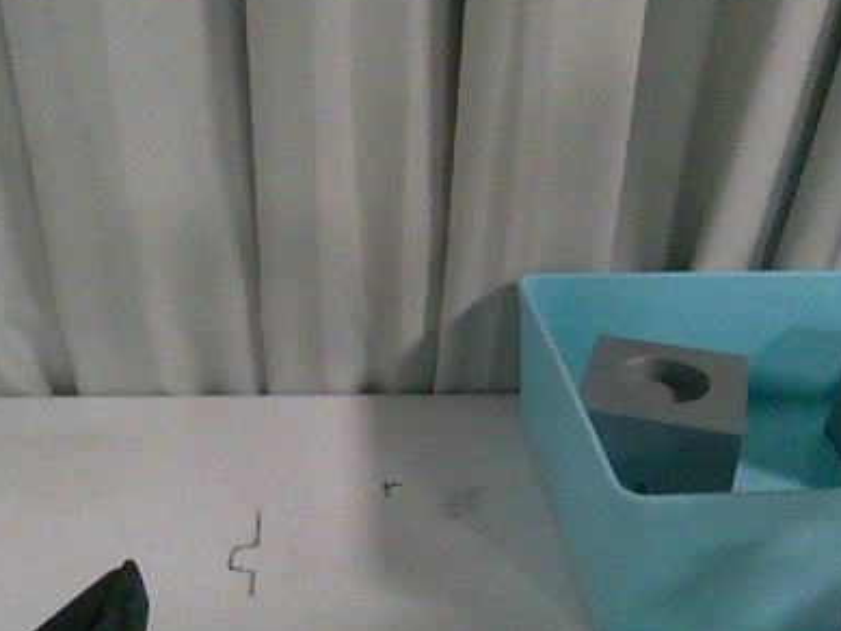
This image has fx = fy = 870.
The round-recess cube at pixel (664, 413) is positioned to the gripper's right.
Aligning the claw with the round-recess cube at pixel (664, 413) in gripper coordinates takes 5 inches right and 7 inches down.
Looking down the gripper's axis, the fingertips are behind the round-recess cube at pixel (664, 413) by 12 inches.
